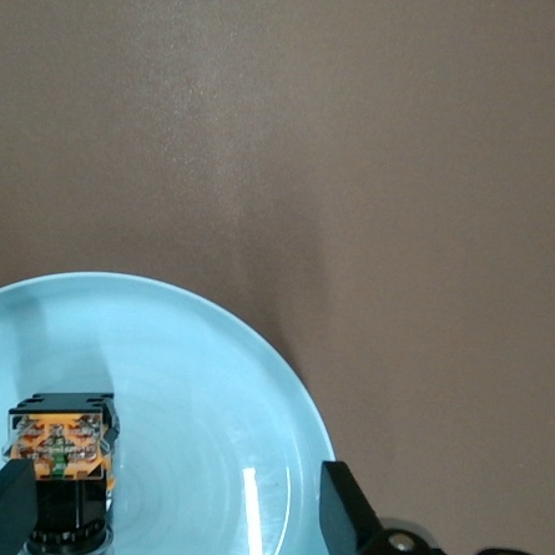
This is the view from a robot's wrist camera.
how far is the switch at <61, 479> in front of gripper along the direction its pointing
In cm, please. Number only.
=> 0.6
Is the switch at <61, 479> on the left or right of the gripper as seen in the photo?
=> left
